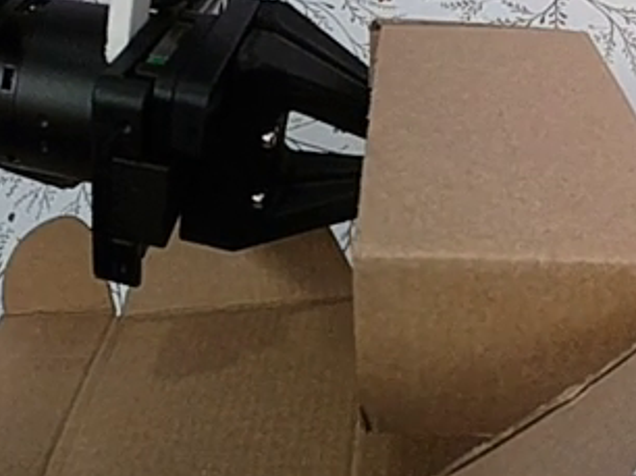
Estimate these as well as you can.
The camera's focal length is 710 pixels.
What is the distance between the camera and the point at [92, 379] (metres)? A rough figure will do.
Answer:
Maybe 0.24 metres.
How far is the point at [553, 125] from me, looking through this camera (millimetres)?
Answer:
It's roughly 135 millimetres from the lens.
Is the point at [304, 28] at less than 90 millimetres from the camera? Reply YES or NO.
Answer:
NO.
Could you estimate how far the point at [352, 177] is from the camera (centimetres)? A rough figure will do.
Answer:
Around 21 centimetres.
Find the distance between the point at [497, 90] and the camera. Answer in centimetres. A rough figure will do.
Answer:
I'd estimate 15 centimetres.
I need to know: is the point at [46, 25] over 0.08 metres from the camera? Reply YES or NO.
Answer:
YES.
